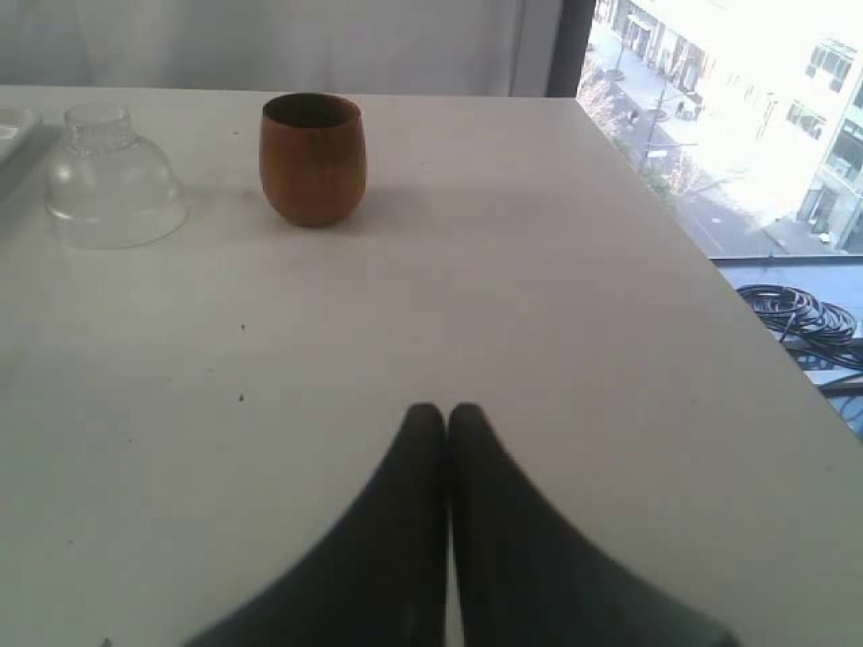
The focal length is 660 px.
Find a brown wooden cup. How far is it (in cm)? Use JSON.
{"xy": [313, 140], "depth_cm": 44.4}
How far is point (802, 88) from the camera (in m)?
1.88
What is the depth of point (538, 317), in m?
0.43
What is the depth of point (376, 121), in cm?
67.4
